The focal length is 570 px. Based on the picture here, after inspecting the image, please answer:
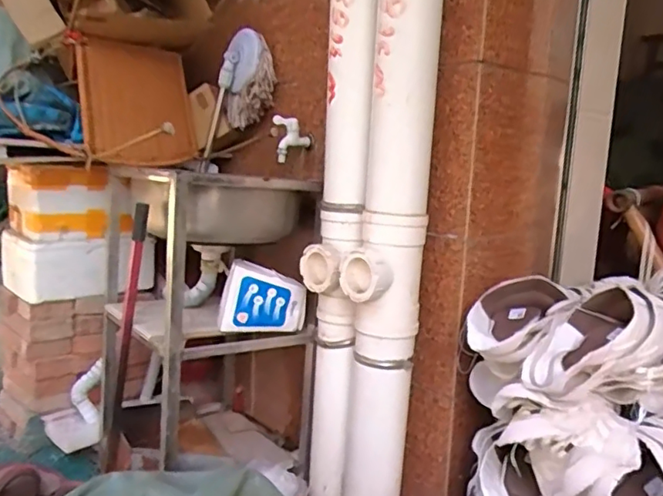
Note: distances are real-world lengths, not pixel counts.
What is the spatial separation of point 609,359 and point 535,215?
38.1 cm

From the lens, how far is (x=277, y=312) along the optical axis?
1187 mm

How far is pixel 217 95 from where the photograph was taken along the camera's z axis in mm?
1476

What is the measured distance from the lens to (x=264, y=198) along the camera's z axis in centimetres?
117.3

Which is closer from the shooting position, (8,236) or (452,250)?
(452,250)

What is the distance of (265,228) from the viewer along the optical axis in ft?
3.927

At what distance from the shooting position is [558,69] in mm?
1077

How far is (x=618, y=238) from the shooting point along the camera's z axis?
1.607 metres

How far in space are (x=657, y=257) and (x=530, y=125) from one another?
1.490 ft

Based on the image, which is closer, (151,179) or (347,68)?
(347,68)

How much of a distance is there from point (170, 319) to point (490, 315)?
0.581 meters

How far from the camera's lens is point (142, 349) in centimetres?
148.5

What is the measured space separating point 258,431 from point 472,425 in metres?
0.614

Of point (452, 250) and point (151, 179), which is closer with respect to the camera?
point (452, 250)

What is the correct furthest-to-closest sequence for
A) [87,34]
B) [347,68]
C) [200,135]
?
1. [200,135]
2. [87,34]
3. [347,68]

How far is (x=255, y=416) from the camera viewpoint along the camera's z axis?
160.2 centimetres

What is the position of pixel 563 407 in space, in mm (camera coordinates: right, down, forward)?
(345, 236, 844)

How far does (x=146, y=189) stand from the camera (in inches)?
48.25

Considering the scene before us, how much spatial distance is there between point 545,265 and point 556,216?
0.327 feet

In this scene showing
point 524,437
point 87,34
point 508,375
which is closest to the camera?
point 524,437

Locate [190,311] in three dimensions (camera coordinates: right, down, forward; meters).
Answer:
(-0.318, 0.144, 1.287)

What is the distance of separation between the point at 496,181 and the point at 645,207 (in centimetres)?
55.6

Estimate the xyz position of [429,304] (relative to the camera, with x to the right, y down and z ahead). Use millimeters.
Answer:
(185, 107, 1072)
